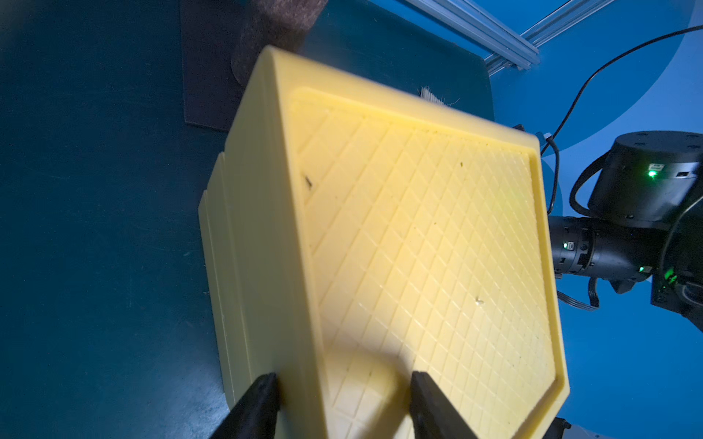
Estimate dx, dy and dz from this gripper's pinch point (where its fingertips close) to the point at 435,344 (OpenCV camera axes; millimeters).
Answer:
(36, -3, 8)

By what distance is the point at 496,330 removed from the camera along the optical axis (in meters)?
0.129

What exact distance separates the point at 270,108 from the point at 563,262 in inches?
11.75

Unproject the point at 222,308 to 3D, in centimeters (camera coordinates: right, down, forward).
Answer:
(-8.1, 5.1, 15.8)

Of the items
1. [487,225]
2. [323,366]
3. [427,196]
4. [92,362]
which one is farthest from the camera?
[92,362]

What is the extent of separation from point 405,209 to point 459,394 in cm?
8.2

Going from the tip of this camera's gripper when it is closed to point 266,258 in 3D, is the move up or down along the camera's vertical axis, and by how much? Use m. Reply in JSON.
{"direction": "up", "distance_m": 0.039}

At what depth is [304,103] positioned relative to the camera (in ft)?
0.251

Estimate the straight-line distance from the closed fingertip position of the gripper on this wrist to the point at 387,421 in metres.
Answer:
0.022

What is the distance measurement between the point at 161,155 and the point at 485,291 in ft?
0.938

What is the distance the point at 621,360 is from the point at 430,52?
0.724 meters

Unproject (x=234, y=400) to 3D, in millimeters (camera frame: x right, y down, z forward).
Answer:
(-79, 114, 169)

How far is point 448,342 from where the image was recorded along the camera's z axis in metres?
0.107

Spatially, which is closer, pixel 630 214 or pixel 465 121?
pixel 465 121

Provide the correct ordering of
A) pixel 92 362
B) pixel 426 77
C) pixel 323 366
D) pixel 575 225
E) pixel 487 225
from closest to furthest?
pixel 323 366 < pixel 487 225 < pixel 92 362 < pixel 575 225 < pixel 426 77

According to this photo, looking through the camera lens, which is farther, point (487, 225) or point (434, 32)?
point (434, 32)

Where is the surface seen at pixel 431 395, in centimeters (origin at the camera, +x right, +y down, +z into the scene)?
(2.5, 4.9, 7.5)

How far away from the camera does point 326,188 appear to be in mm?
80

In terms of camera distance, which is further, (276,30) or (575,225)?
(575,225)

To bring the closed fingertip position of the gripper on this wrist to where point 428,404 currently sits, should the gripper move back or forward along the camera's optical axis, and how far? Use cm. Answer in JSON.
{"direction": "back", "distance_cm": 2.3}

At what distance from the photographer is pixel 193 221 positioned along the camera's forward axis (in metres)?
0.243

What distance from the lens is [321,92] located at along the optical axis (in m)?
0.077

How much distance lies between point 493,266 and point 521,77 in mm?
724

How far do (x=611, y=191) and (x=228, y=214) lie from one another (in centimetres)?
30.5

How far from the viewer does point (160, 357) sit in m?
0.222

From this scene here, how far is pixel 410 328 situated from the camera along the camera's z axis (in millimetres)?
96

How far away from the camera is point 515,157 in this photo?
15.2 cm
